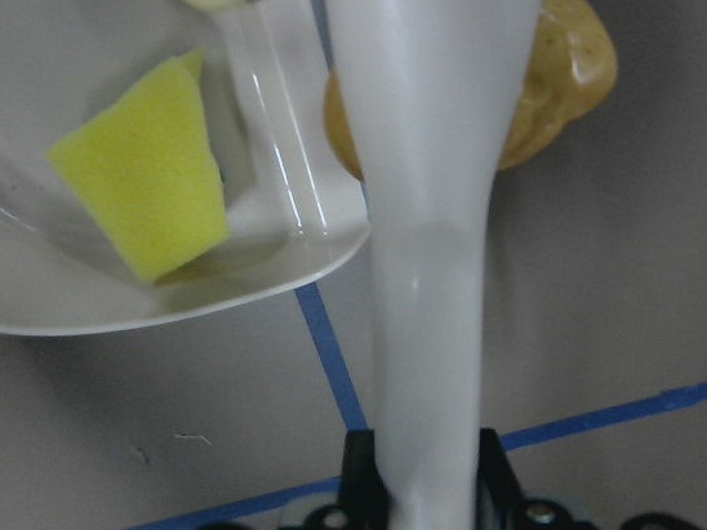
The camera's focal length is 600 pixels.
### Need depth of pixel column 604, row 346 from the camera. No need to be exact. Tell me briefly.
26 cm, roughly.

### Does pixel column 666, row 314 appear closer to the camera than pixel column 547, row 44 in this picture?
nope

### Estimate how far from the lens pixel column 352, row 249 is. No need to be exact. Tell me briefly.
Approximately 23 cm.

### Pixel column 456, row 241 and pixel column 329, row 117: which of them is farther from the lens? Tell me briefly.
Looks like pixel column 329, row 117.

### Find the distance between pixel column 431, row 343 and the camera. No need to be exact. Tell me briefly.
12 cm.

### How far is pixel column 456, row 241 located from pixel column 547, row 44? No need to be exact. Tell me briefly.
Looks like 9 cm.

